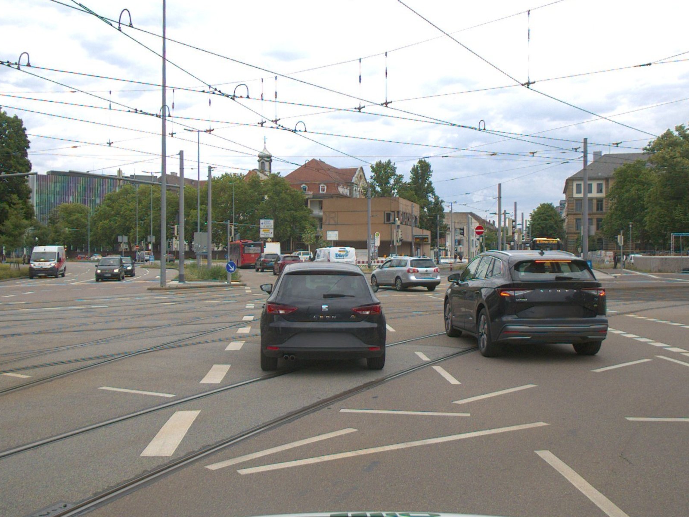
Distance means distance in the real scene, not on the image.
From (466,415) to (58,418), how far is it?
3.90 metres

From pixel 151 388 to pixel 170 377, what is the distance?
2.20 ft

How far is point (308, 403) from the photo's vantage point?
767cm

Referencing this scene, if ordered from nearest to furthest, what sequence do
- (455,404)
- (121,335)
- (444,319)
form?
1. (455,404)
2. (121,335)
3. (444,319)

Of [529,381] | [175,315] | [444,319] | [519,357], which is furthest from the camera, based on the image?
[175,315]

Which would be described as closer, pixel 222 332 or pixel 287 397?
pixel 287 397

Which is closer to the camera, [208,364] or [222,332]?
[208,364]

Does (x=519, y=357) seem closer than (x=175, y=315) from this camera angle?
Yes

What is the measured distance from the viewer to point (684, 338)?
12.6 m

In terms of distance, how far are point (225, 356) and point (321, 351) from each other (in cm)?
251

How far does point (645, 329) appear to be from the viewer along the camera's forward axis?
1423 centimetres

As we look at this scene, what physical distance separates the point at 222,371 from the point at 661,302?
18111 mm

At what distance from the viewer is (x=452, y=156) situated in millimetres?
31639

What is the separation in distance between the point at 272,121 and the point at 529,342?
45.0 feet

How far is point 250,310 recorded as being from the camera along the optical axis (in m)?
19.7

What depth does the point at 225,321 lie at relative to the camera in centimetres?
1655

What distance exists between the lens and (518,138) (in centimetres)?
2377

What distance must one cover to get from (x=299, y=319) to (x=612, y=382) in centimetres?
386

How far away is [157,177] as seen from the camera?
40.2 metres

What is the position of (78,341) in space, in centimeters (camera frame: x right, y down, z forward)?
(-484, 143, 1270)

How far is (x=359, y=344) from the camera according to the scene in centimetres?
871

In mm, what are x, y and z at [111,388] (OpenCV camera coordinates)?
(-2735, 1452, 8174)

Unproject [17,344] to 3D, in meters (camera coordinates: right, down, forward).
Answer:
(-5.66, 1.43, 12.07)
